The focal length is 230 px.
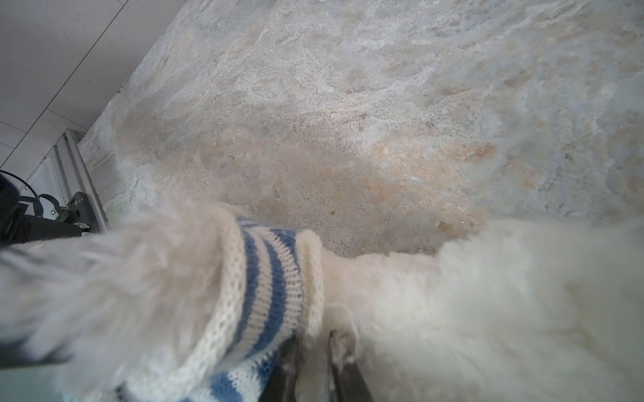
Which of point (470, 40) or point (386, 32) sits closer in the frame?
point (470, 40)

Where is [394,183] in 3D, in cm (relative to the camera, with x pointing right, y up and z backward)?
(7.1, 2.5, -19.0)

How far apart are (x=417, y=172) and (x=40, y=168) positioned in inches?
27.43

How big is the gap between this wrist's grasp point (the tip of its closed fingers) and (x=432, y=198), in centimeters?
14.1

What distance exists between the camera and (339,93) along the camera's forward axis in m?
0.238

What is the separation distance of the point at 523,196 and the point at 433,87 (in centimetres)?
11.0

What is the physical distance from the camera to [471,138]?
0.582 feet

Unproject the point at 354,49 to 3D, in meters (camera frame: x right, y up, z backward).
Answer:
(0.048, 0.169, -0.245)

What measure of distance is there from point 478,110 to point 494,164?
0.046m

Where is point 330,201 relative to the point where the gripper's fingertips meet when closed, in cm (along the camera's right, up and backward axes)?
(1.9, 6.2, -11.4)

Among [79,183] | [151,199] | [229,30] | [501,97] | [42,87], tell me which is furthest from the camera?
[42,87]

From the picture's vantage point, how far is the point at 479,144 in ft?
0.572

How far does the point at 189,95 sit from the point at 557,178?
424 mm

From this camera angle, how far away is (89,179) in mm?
389

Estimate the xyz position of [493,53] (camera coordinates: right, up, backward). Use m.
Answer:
(0.153, 0.127, -0.189)

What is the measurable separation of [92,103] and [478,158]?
68.0cm

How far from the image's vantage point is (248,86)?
0.970ft

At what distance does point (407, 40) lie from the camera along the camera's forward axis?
0.224m

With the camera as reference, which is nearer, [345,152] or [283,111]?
[345,152]

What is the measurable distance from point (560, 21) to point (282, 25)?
0.280 metres

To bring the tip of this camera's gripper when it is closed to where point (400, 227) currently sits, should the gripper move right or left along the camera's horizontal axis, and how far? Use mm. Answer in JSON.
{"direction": "right", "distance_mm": 72}

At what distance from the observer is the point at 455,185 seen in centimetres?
17.3

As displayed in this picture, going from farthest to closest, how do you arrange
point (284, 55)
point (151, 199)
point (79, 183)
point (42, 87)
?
point (42, 87) → point (79, 183) → point (151, 199) → point (284, 55)

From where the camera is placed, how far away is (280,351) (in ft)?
0.272

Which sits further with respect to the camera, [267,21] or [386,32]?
[267,21]

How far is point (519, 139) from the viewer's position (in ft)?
0.542
